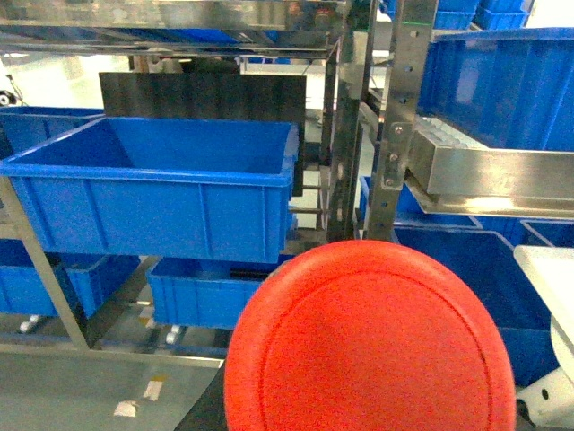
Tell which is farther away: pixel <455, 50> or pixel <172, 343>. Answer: pixel <172, 343>
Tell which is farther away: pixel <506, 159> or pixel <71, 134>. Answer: pixel <71, 134>
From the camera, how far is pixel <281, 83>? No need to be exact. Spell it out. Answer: eighty-one centimetres
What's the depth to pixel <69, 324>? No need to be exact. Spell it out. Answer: eighty-eight centimetres
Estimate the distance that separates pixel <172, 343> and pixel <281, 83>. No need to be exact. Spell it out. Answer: seventy-two centimetres
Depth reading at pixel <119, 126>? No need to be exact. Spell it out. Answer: eighty-five centimetres
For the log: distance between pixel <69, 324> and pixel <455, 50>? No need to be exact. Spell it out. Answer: one hundred seven centimetres
